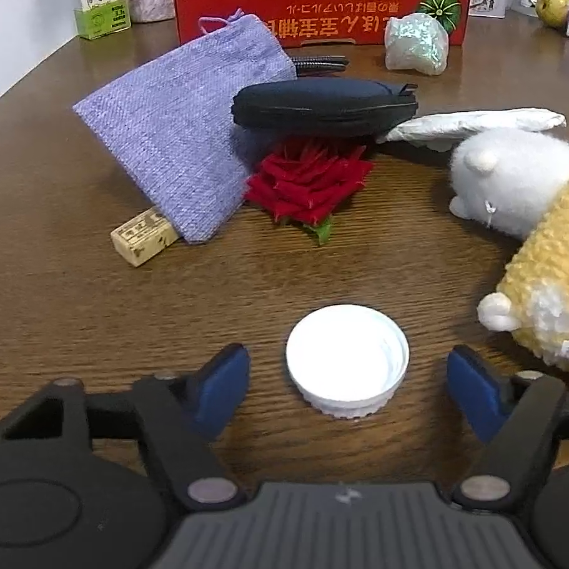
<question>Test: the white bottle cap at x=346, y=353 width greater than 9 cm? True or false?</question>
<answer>False.</answer>
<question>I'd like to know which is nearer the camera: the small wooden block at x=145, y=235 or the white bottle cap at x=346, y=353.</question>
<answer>white bottle cap</answer>
